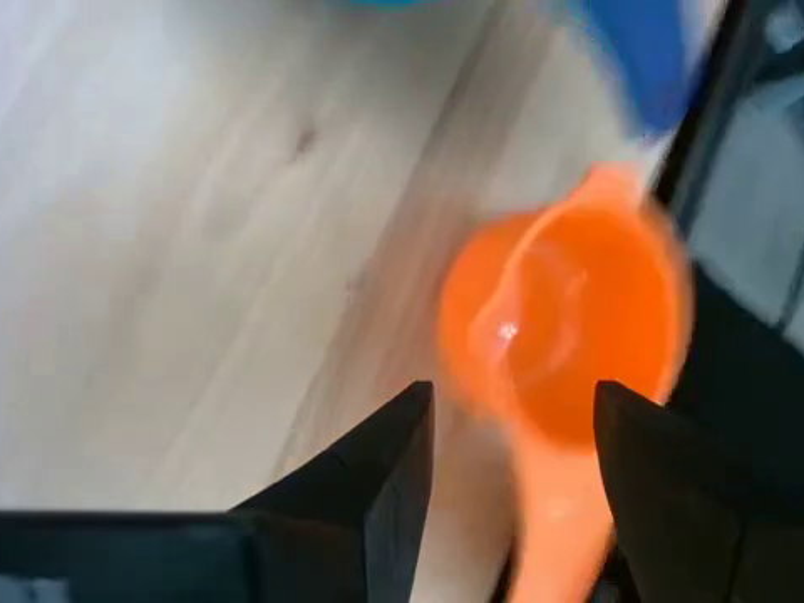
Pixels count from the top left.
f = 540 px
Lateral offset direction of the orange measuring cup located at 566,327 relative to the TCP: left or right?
right
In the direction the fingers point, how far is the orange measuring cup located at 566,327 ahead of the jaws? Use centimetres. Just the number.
7.1
